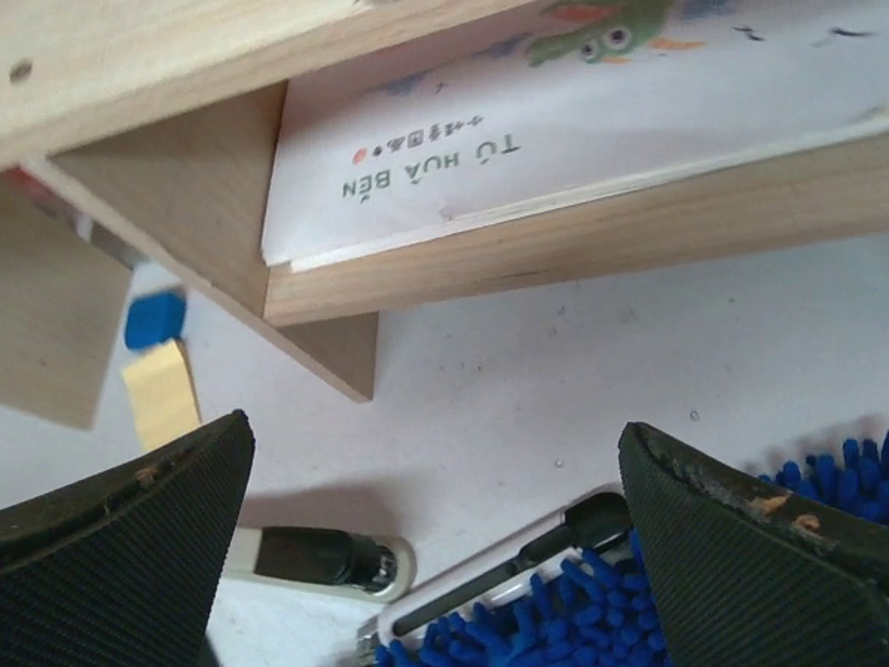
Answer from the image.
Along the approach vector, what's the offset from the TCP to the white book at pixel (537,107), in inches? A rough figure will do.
6 inches
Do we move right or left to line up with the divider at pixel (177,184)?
left
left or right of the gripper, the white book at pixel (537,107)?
right
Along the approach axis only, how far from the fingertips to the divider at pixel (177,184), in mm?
125 millimeters
